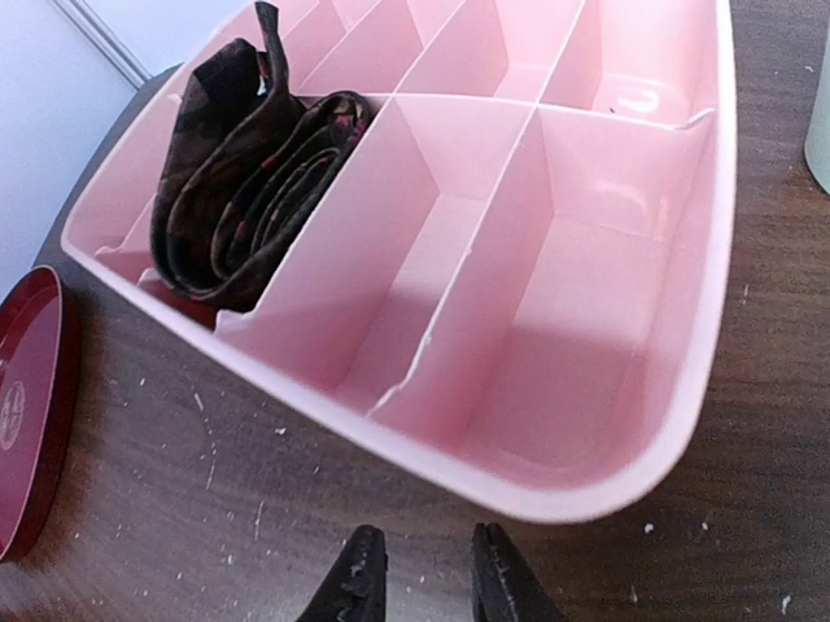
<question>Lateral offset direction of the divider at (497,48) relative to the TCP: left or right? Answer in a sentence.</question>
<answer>To line up with the divider at (497,48), the gripper must shift right.</answer>
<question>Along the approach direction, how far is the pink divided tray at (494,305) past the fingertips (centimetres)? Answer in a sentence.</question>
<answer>Projected onto the approach axis, the distance from the fingertips to the pink divided tray at (494,305) comes to 8 centimetres.</answer>
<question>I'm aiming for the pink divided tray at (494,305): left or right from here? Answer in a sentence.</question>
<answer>Aligning the TCP with the pink divided tray at (494,305) requires a shift to the right.</answer>
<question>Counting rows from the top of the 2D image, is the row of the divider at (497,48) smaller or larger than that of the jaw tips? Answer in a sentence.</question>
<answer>The row number is smaller for the divider at (497,48).</answer>
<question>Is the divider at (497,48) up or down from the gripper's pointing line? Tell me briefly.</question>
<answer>Go up.</answer>
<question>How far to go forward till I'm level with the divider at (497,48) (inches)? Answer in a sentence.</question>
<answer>In the pointing direction, the distance still to close between the jaws and the divider at (497,48) is 8 inches.</answer>
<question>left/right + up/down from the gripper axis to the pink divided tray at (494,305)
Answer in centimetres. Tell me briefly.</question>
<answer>The gripper should go 2 centimetres right and 3 centimetres up.</answer>
